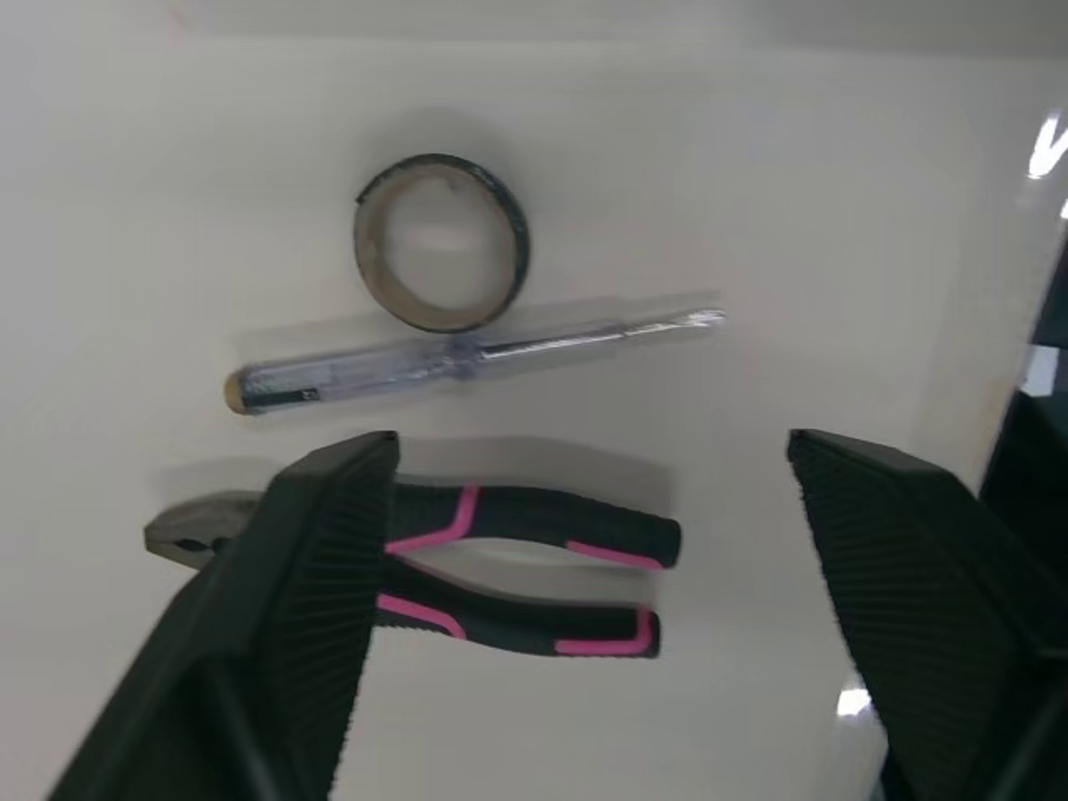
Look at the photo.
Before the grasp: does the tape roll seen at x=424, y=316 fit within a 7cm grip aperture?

Yes

